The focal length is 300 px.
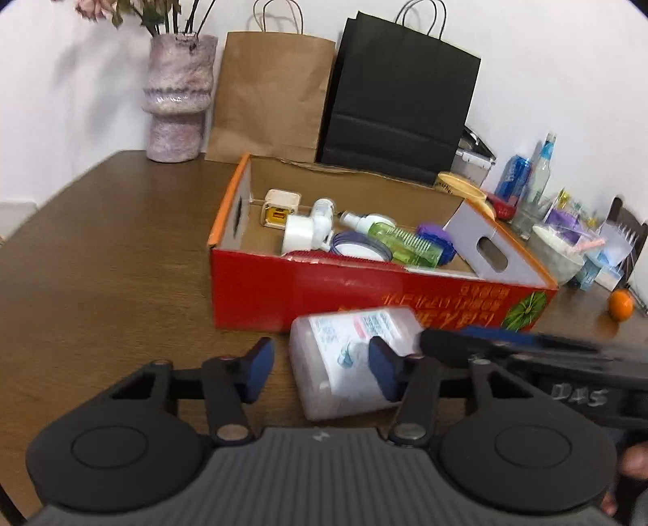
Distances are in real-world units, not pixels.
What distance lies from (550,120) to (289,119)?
0.704 metres

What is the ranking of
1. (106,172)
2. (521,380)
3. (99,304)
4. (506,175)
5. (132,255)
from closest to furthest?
1. (521,380)
2. (99,304)
3. (132,255)
4. (106,172)
5. (506,175)

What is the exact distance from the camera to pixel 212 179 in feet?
1.445

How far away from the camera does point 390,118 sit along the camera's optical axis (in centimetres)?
47.7

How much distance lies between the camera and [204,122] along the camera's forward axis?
497mm

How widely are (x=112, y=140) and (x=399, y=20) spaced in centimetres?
67.2

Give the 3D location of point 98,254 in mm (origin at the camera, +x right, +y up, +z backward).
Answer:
(-225, 16, -241)

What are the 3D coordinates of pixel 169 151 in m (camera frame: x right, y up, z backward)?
(-0.277, 0.214, -0.463)

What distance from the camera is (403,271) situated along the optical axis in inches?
7.69

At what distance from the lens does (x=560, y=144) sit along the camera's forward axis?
0.617 meters

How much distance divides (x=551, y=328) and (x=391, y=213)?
0.913 feet

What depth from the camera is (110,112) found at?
0.479 m

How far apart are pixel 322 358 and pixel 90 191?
423 millimetres

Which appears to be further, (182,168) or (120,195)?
(182,168)

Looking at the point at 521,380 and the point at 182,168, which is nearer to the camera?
the point at 521,380

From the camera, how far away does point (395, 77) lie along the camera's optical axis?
435 mm

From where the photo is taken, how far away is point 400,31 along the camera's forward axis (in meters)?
0.386

